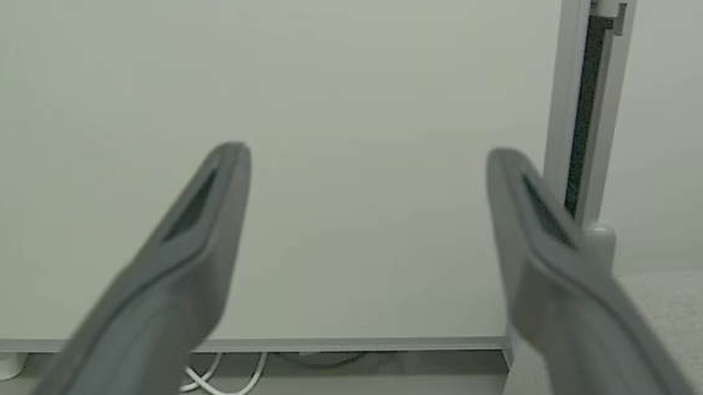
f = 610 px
Query: Has pixel (307, 52) got more than 900 millimeters of space between it and the camera?
Result: no
Query: What's the camera depth reading for pixel (578, 52)?
Result: 617 millimeters
Query: Depth reading at pixel (30, 320)?
Result: 788 millimeters
Query: From this vantage point, how far off is pixel (451, 308)?
Result: 773 millimeters
Query: Depth estimate for pixel (475, 111), please.
Result: 650 millimeters
Query: camera to pixel (644, 291) distance pls
Result: 431 millimeters
